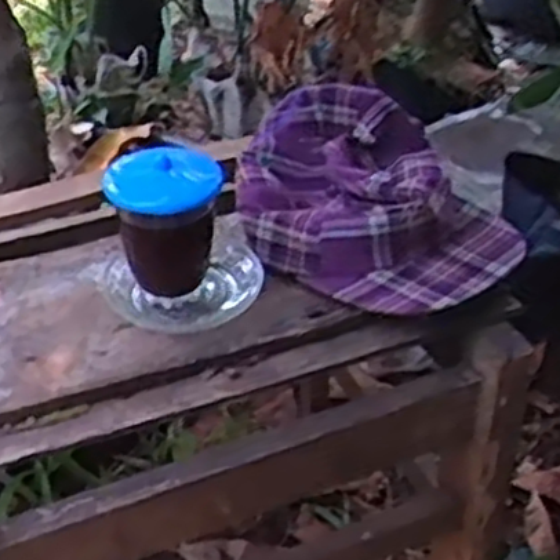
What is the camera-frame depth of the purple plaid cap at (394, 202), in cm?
76.0
